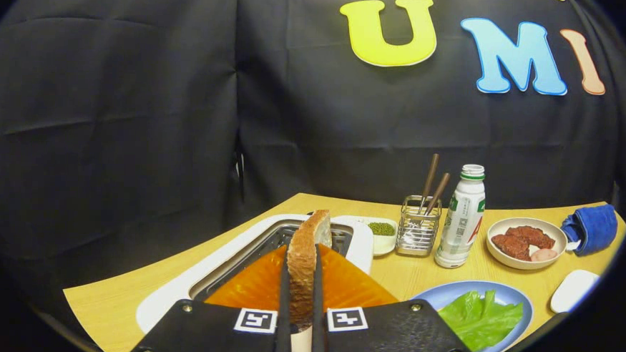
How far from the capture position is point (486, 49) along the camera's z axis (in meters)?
0.461

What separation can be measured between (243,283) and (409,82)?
2.335ft

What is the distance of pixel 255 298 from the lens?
0.277 feet

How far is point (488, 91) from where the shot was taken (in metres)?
0.502

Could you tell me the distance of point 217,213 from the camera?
35.66 inches

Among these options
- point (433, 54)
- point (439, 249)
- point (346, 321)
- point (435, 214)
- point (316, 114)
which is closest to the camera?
point (346, 321)

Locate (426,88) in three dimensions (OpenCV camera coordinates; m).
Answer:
(0.340, -0.288, 0.591)

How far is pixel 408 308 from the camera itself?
0.222 feet

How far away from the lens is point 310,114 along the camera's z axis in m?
0.765

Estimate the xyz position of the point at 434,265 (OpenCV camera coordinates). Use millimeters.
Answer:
(220, 191, 355)

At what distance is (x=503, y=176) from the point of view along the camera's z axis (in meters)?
0.532

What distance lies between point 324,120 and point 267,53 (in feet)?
1.324

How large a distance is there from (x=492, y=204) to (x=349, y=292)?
720mm

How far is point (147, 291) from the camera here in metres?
0.264

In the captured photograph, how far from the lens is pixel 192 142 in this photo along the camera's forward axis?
2.523 feet

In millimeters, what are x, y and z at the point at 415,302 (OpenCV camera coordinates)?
(39, 56, 70)

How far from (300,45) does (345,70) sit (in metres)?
0.221

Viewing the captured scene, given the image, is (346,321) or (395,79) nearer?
(346,321)

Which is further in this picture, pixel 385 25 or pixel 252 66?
pixel 252 66

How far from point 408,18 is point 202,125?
2.836 ft

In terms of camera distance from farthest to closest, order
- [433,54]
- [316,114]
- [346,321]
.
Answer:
[316,114] > [433,54] > [346,321]

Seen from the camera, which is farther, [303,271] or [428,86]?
[428,86]

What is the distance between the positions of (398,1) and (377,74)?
348mm
